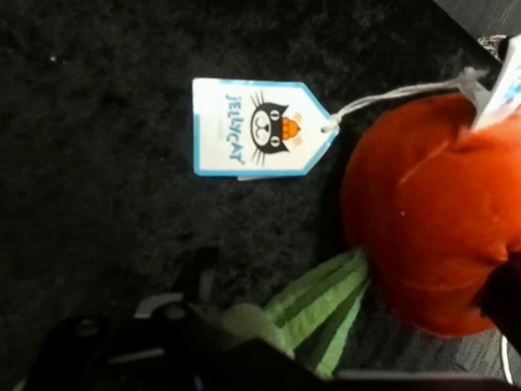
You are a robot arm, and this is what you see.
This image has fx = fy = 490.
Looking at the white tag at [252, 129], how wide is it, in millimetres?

That'd be about 35 millimetres.

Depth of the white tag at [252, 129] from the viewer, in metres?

The camera is 0.176 metres from the white tag at [252, 129].

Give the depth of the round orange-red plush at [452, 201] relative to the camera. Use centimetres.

Roughly 14.9 centimetres from the viewpoint.

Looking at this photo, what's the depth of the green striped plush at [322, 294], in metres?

The camera is 0.179 metres from the green striped plush at [322, 294].

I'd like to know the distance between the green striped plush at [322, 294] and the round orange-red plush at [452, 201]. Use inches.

They're about 2.3 inches apart.

